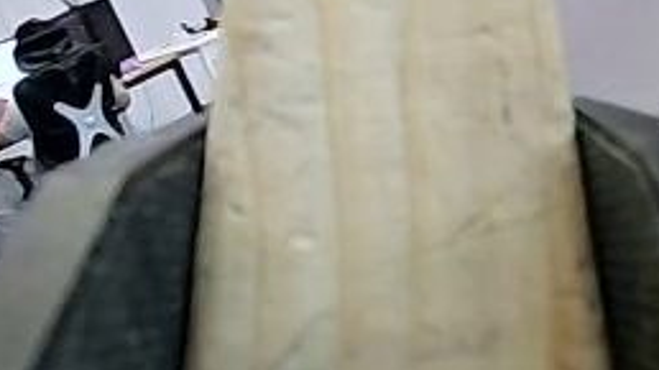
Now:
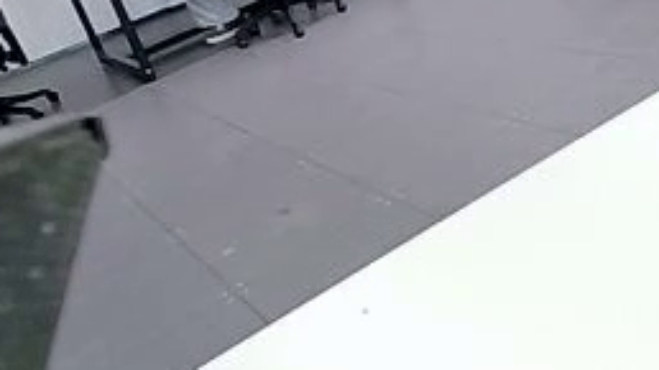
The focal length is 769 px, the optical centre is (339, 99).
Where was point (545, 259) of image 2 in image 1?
out of view
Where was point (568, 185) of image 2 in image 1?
out of view
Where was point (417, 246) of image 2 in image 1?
out of view
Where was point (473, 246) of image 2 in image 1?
out of view
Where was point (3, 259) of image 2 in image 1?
on the gripper
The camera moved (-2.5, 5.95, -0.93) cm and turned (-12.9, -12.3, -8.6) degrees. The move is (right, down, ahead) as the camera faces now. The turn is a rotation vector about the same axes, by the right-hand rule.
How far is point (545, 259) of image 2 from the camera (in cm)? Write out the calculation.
Match in image 1: out of view, so can't triangulate
Depth: about 45.2 cm
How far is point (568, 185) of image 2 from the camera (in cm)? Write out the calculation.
Match in image 1: out of view, so can't triangulate
Depth: about 51.0 cm
